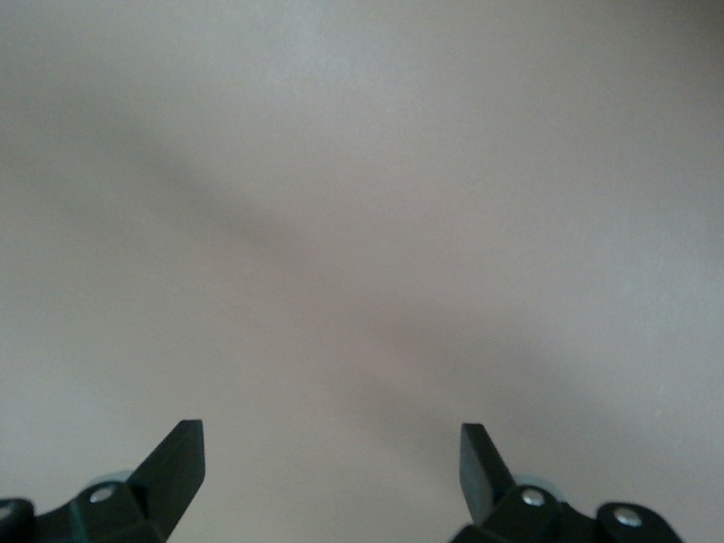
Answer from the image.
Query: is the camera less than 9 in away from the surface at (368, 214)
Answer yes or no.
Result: No.
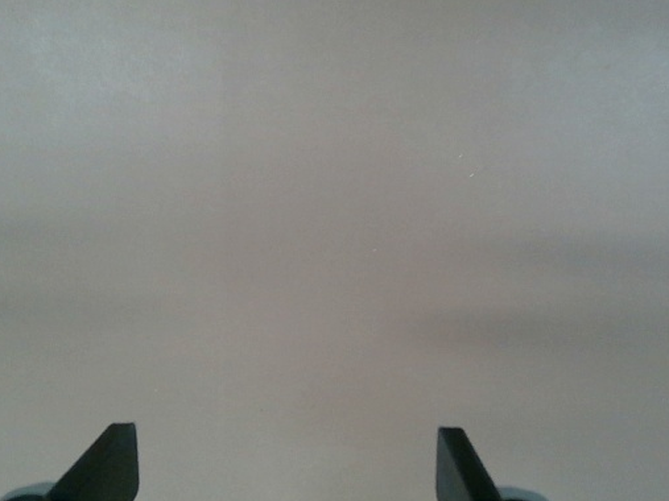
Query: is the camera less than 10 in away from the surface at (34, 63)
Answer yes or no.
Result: No.
